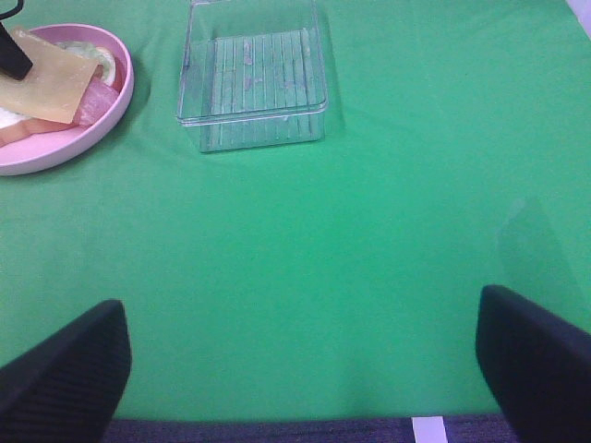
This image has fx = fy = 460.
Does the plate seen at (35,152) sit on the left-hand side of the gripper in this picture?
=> Yes
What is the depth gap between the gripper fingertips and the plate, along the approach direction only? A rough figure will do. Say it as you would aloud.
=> Thirteen inches
